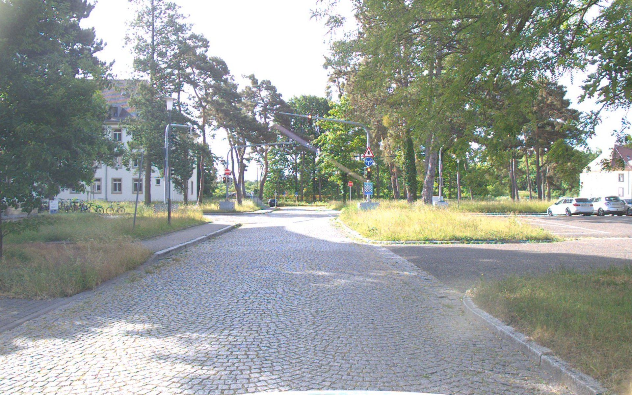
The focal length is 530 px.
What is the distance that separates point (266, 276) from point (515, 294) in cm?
460

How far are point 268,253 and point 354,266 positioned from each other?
312cm

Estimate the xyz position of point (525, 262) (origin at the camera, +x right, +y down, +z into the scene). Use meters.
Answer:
(4.72, 1.51, 12.27)

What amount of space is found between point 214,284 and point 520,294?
5.14 meters

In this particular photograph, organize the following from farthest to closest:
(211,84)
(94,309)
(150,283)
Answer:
(211,84), (150,283), (94,309)

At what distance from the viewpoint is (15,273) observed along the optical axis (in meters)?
9.40

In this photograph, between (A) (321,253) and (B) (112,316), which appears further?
(A) (321,253)

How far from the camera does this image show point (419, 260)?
13227 mm

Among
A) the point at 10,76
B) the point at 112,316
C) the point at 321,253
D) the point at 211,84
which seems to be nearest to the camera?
the point at 112,316

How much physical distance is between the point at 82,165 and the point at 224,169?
142 feet

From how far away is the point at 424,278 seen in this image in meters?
10.7

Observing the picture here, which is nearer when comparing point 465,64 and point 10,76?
point 465,64

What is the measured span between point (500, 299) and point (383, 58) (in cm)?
375

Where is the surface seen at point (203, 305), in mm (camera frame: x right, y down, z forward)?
(-1671, 1516, 7580)

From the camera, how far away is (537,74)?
8.83m

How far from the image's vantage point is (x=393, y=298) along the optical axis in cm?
837

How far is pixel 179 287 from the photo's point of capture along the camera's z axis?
927cm

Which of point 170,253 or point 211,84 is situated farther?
point 211,84

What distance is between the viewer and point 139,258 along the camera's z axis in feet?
41.3

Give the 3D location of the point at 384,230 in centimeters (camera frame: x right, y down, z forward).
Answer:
(241, 131, 2030)

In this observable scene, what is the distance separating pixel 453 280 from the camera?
33.8 ft

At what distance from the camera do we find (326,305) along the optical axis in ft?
25.0

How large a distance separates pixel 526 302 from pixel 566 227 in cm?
1987
